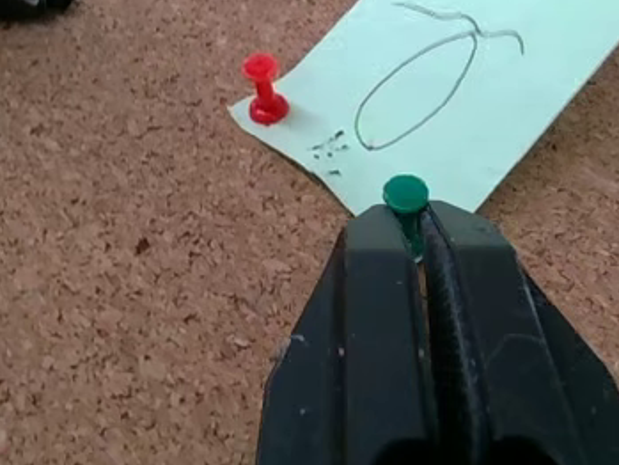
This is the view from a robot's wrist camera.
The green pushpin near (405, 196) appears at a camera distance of 10.3 centimeters.
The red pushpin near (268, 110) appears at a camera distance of 13.2 centimeters.
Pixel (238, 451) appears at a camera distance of 9.5 centimeters.
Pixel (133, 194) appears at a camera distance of 12.2 centimeters.
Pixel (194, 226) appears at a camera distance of 11.7 centimeters.
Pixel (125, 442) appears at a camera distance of 9.6 centimeters.
